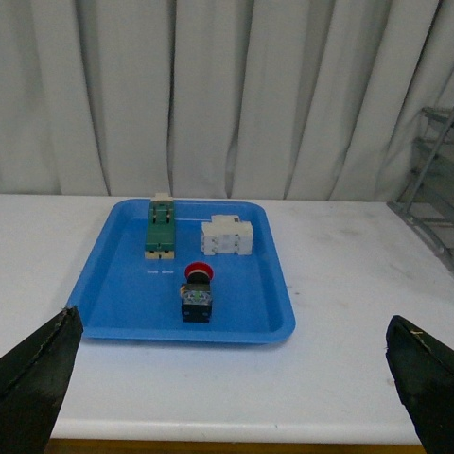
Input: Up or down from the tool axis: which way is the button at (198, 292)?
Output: Down.
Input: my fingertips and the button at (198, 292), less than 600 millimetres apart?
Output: Yes.
